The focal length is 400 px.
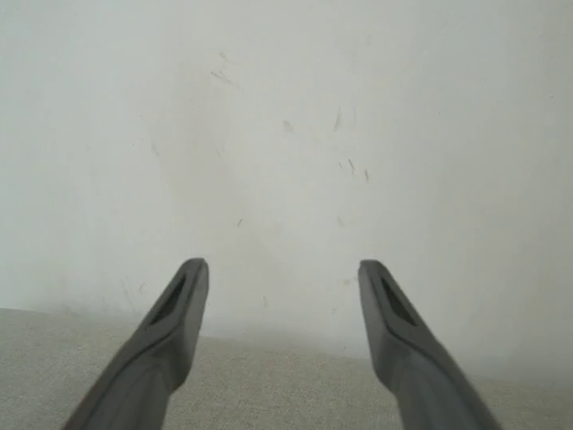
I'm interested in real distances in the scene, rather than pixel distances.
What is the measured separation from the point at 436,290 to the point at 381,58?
290 millimetres

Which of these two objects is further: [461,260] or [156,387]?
[461,260]

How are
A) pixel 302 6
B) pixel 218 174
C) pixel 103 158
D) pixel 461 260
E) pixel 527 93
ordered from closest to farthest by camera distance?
1. pixel 527 93
2. pixel 302 6
3. pixel 461 260
4. pixel 218 174
5. pixel 103 158

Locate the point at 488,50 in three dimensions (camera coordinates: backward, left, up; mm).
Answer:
(-402, -205, 167)

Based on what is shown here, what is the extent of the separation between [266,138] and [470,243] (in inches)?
11.03

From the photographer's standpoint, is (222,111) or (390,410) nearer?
(390,410)

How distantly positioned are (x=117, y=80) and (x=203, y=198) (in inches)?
7.97

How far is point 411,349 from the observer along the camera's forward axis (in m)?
0.079

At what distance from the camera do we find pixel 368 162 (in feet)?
1.566

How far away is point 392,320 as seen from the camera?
0.284 ft

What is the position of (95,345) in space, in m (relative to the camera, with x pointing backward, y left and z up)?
(-0.496, 0.242, -0.165)

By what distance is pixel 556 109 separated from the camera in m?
0.399

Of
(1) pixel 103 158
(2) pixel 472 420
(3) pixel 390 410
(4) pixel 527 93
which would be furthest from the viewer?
(1) pixel 103 158

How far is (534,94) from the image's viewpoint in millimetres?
401

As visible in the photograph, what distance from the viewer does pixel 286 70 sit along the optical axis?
1.555ft

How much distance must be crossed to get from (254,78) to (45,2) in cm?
33.1

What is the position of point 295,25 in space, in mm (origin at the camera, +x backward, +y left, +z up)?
(-454, -10, 217)

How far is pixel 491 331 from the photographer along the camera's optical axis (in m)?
0.498

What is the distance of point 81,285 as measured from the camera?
0.722 meters

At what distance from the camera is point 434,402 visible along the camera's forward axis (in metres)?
0.069

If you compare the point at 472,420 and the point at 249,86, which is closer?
the point at 472,420

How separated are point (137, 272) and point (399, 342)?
25.56 inches

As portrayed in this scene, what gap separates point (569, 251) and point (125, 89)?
0.594 m
